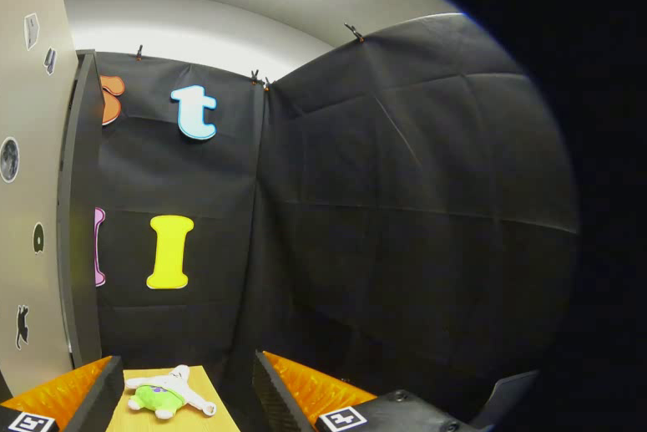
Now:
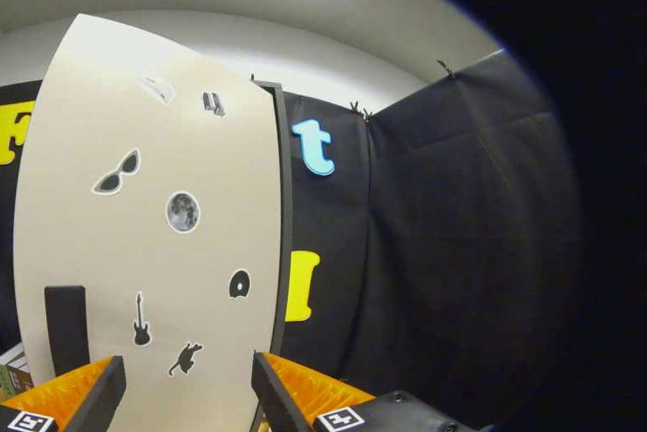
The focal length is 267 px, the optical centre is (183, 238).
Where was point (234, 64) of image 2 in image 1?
[126, 35]
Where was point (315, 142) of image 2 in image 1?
[196, 107]
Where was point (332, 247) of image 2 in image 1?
[211, 214]
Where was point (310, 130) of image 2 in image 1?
[192, 96]
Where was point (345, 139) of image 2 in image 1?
[235, 105]
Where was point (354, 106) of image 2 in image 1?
[254, 74]
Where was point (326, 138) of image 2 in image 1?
[210, 103]
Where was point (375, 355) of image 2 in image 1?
[265, 327]
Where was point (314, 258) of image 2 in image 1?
[187, 224]
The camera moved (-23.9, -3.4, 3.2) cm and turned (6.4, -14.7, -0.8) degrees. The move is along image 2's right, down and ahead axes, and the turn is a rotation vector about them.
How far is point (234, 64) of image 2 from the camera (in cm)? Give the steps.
Same point in image 1: (126, 35)
Lens distortion: too large to triangulate
Depth ≈ 98.1 cm
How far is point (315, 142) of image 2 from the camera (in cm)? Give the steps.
Same point in image 1: (196, 107)
Lens distortion: too large to triangulate
Depth ≈ 96.7 cm
